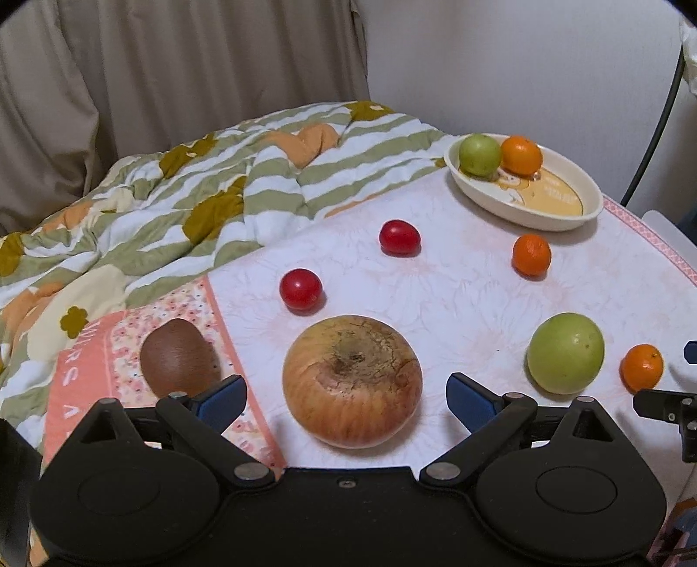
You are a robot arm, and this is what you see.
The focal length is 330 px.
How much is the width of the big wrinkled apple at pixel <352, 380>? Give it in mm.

69

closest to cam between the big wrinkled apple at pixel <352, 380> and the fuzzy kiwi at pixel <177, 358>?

big wrinkled apple

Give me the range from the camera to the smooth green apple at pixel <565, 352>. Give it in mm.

158

